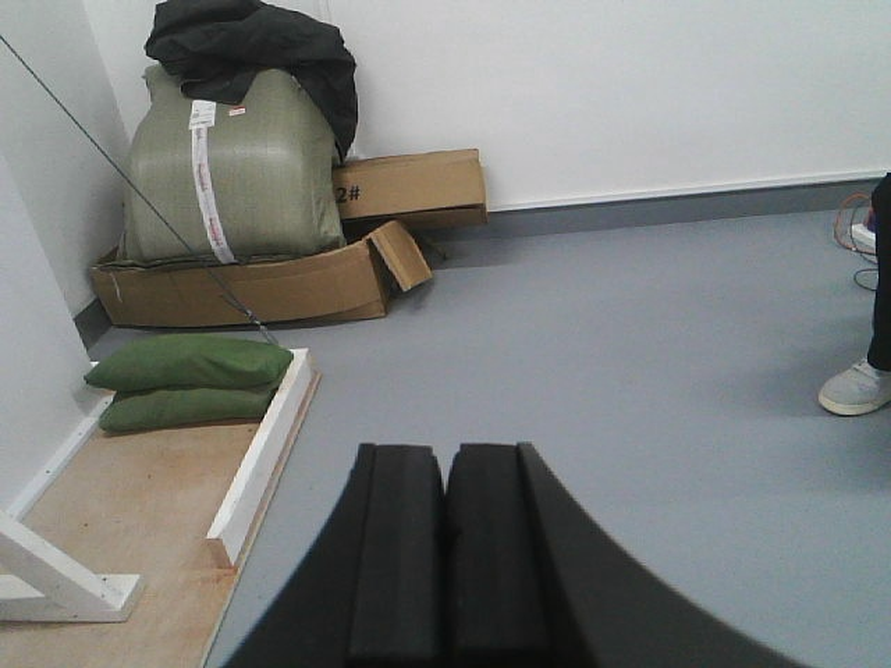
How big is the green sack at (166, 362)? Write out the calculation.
Real size ≈ 46.7 cm
Edge pixels: (96, 365), (291, 358)
Apparent size = √((291 - 96)² + (365 - 358)²) = 195 px
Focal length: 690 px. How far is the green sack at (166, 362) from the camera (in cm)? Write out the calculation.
Depth = focal length × real size / apparent size = 690 × 46.7 / 195 = 165.2 cm
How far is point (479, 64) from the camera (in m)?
2.260
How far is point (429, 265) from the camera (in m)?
2.419
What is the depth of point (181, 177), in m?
1.936
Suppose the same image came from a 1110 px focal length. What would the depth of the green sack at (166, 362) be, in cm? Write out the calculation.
Depth = focal length × real size / apparent size = 1110 × 46.7 / 195 = 265.8 cm
